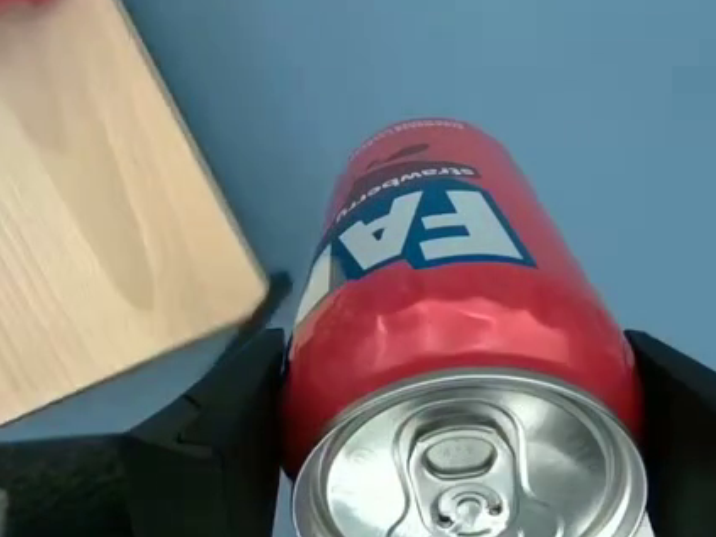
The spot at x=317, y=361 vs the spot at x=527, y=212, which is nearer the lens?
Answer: Closer: the spot at x=317, y=361
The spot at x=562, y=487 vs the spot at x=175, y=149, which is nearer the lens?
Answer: Closer: the spot at x=562, y=487
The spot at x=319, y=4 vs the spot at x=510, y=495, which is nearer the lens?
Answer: Closer: the spot at x=510, y=495
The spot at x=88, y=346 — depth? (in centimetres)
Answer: Somewhere near 30.1 centimeters.
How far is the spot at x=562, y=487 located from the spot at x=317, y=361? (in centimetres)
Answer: It's about 4.2 centimeters.
